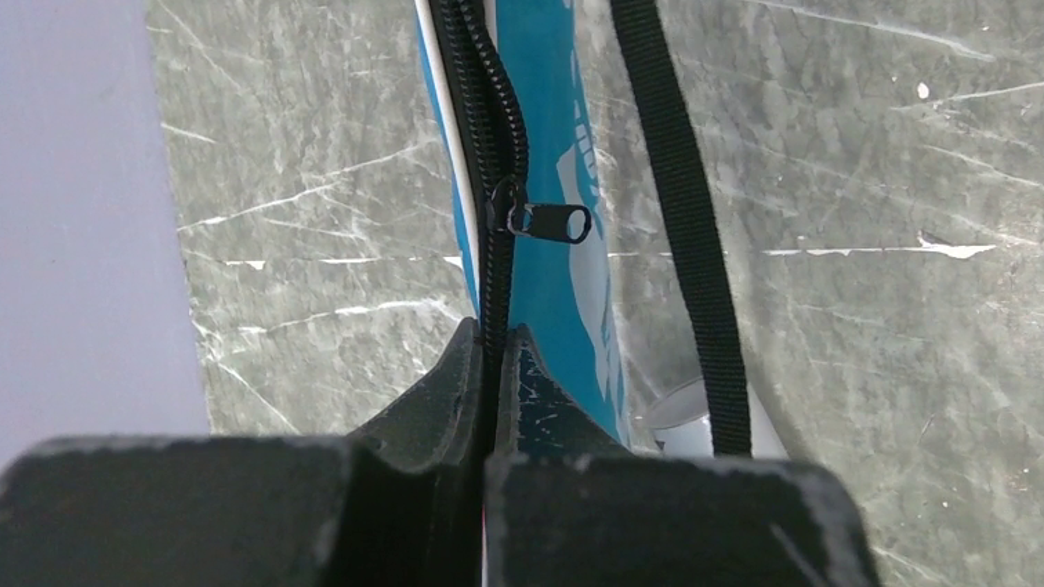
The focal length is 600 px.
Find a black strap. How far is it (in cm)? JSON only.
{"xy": [677, 166], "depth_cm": 36.4}
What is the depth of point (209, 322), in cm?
53.5
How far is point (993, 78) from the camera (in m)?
0.300
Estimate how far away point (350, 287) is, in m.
0.470
